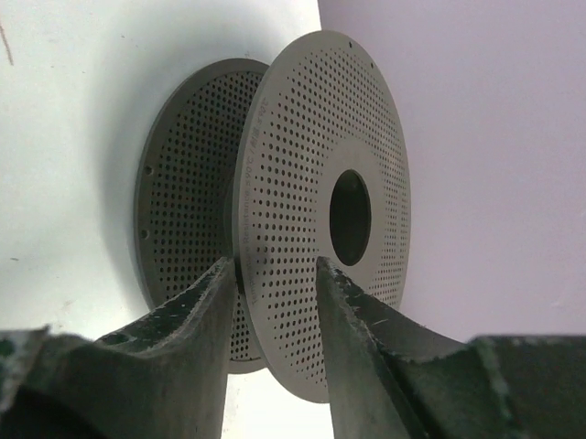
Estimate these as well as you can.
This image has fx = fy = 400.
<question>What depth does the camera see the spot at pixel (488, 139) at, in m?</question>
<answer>Estimated at 0.346 m.</answer>
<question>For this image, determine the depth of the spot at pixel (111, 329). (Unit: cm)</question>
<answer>I'd say 17.6 cm.</answer>
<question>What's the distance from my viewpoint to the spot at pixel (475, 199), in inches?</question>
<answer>14.5 in or so.</answer>
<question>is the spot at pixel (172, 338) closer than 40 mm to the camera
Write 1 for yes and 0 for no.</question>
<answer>0</answer>
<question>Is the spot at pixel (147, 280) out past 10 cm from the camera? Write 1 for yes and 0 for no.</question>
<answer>1</answer>
